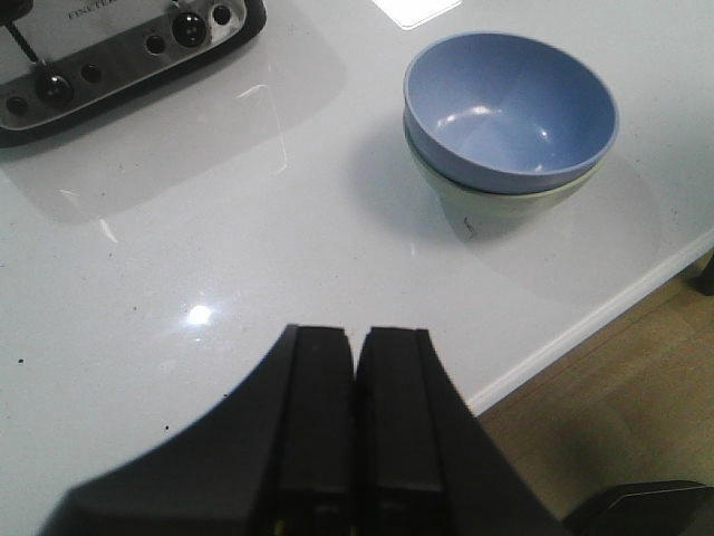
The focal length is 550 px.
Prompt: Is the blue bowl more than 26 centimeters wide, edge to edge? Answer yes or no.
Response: no

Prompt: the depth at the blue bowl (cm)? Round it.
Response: 40 centimeters

